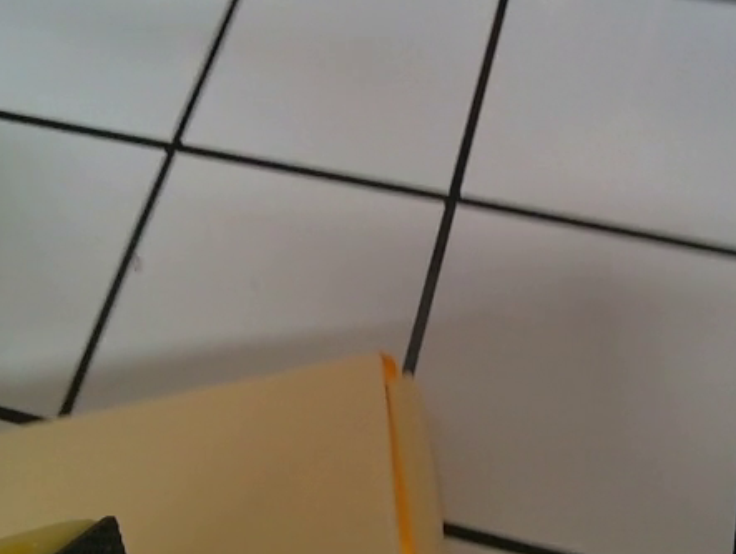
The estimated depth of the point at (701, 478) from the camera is 17cm.
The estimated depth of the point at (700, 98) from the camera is 22cm.
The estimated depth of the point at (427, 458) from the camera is 18cm.
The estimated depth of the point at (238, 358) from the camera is 20cm.
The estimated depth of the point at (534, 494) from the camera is 18cm.
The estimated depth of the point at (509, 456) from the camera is 18cm.
